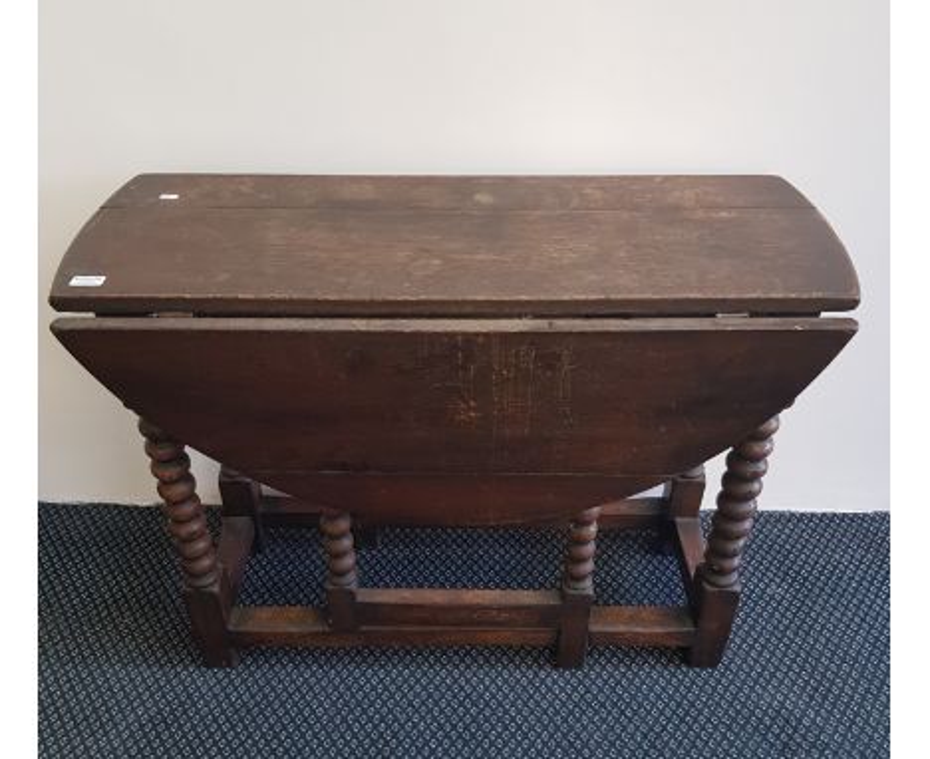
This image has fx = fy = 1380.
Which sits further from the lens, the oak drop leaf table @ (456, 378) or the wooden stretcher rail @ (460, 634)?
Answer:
the wooden stretcher rail
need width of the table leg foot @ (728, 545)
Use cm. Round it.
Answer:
6cm
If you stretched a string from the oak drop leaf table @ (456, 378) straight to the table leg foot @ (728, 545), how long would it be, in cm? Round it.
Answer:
56cm
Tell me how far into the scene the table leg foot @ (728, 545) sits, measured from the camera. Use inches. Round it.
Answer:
85in
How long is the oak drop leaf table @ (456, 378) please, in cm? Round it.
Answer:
105cm
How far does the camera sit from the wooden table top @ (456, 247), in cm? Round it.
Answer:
196cm
